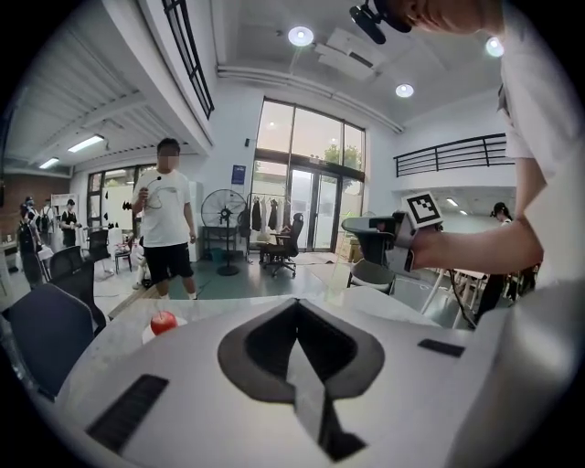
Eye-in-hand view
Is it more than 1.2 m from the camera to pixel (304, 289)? yes
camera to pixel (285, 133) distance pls 3.34 m
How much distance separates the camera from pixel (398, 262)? 0.22 m
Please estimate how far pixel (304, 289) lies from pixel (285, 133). 3.85 m
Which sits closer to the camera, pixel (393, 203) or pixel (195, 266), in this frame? pixel (195, 266)
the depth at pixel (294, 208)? 3.74 m
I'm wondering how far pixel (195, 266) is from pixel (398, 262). 2.97 m
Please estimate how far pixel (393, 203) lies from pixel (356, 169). 1.81 m
